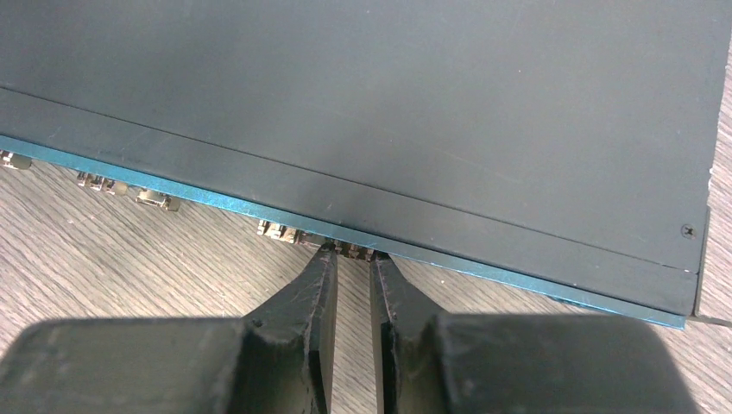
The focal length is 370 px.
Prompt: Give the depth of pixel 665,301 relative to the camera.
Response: 5 inches

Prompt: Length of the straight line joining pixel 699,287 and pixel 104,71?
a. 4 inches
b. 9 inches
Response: b

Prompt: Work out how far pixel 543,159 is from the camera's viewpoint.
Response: 5 inches

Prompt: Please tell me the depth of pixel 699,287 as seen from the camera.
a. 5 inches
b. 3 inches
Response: a

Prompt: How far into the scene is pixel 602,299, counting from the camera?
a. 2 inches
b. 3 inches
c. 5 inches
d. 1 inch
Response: c

